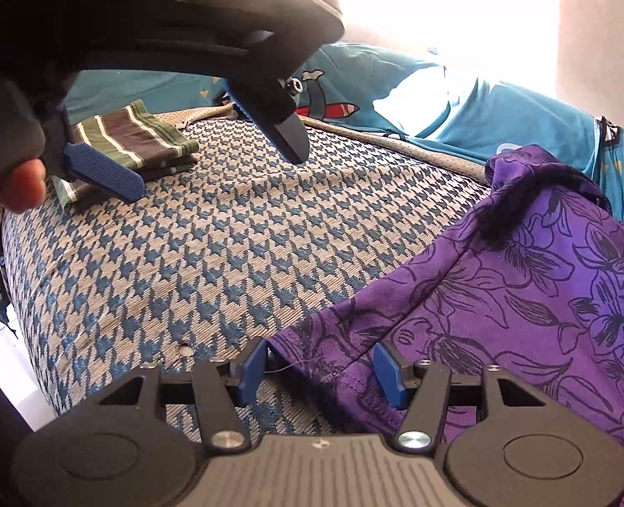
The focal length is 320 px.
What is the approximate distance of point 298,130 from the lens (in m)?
0.114

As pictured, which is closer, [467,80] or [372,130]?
[467,80]

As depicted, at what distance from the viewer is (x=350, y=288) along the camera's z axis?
232 mm

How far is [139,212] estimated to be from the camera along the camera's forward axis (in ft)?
0.939

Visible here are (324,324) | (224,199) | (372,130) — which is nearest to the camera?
(324,324)

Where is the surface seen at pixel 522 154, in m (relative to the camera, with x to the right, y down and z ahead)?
(0.248, -0.122, 0.305)

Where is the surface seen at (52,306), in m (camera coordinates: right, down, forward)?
(-0.207, 0.038, 0.188)

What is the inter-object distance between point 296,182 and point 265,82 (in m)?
0.266

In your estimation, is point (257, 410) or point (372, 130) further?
point (372, 130)

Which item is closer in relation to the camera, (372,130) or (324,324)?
(324,324)

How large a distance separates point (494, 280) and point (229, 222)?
238mm

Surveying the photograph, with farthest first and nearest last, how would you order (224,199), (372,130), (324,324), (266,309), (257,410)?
(372,130) → (224,199) → (266,309) → (324,324) → (257,410)

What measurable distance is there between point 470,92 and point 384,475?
21.10 inches

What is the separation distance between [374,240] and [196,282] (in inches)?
6.19

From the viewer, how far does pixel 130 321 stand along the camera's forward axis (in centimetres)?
18.9

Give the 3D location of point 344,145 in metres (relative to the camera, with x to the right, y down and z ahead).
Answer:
(0.050, -0.167, 0.470)

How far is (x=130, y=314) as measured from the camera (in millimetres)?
192

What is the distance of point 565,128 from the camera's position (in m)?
0.341

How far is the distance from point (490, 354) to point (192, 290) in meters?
0.210

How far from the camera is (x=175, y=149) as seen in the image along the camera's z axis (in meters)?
0.324

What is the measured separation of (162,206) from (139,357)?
177 millimetres

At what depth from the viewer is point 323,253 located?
0.866ft

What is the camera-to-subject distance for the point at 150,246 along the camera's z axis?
9.83 inches
